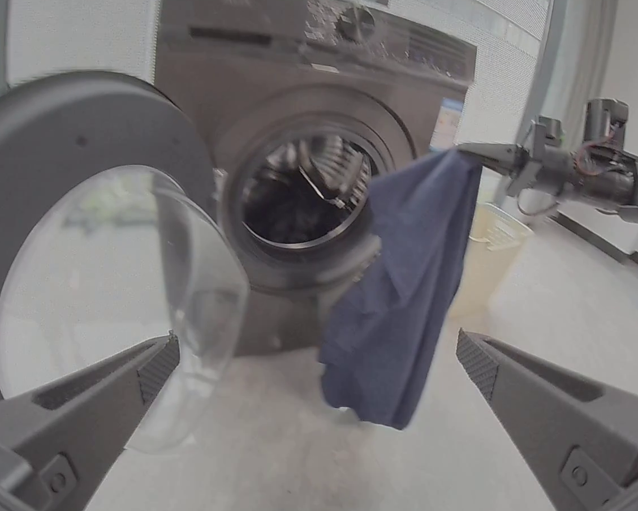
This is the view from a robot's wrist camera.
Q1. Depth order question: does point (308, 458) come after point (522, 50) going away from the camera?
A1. no

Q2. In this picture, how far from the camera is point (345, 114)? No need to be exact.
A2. 46cm

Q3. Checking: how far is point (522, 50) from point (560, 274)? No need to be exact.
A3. 142cm

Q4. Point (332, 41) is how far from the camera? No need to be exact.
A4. 36cm

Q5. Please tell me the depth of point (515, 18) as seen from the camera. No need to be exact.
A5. 120cm

